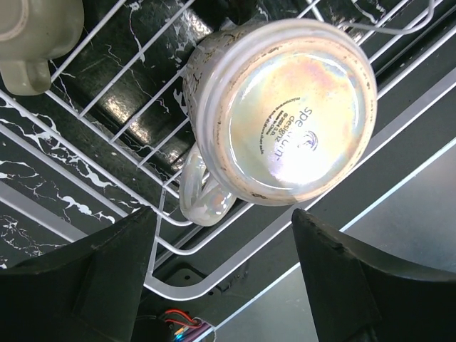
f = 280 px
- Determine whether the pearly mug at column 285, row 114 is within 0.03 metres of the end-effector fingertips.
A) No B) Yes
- A
